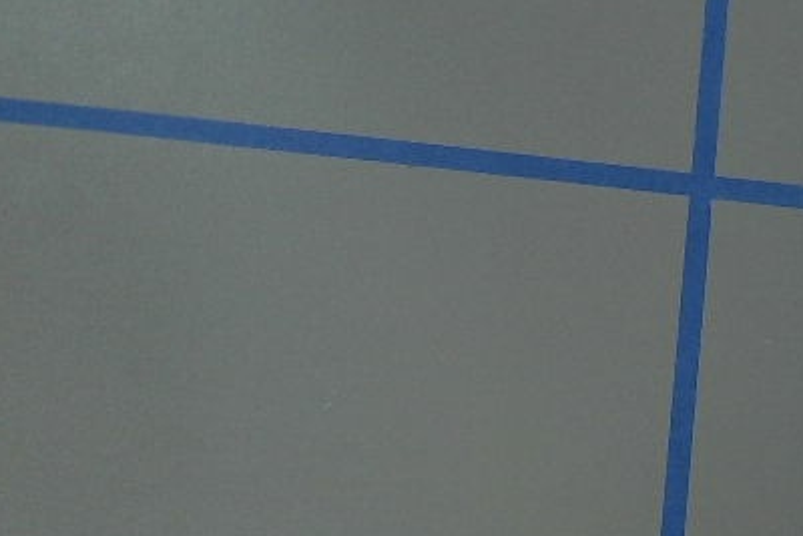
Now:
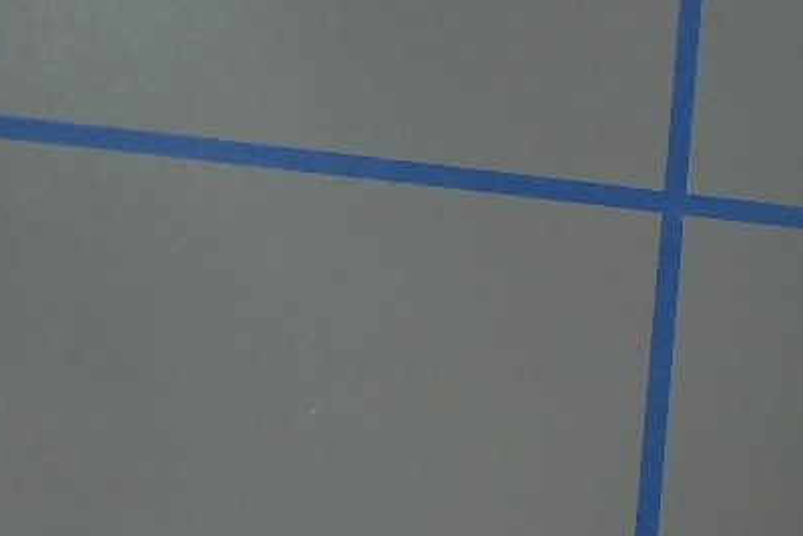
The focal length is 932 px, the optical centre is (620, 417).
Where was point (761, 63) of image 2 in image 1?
[794, 38]
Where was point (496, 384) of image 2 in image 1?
[517, 376]
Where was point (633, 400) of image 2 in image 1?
[659, 393]
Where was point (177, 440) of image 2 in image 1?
[189, 435]
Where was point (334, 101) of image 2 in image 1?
[347, 81]
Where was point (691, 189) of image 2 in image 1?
[720, 172]
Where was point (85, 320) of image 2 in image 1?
[93, 310]
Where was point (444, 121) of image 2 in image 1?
[462, 101]
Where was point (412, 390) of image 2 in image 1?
[430, 383]
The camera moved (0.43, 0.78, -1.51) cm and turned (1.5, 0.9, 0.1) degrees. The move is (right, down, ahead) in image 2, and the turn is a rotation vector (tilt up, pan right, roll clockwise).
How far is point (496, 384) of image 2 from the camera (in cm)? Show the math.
In image 1: (517, 376)
Lens distortion: small
With the camera's turn undone = (517, 376) rotated by (-1.5, -0.9, -0.1) degrees = (502, 401)
Disparity in y = 401 - 384 = 17 px
Pixels from centre = 401 - 417 = -16 px
Depth = (focal length * move down - pixels from centre * move ahead) / disparity = (932 * 0.78 - (-16) * (-1.51)) / 17 = (726.96 - 24.16) / 17 = 702.8 / 17 = 41.3 cm
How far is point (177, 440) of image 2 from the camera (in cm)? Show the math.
In image 1: (189, 435)
Lens distortion: small
With the camera's turn undone = (189, 435) rotated by (-1.5, -0.9, -0.1) degrees = (171, 460)
Disparity in y = 460 - 440 = 20 px
Pixels from centre = 460 - 417 = 43 px
Depth = (focal length * move down - pixels from centre * move ahead) / disparity = (932 * 0.78 - 43 * (-1.51)) / 20 = (726.96 - (-64.93)) / 20 = 791.89 / 20 = 39.6 cm
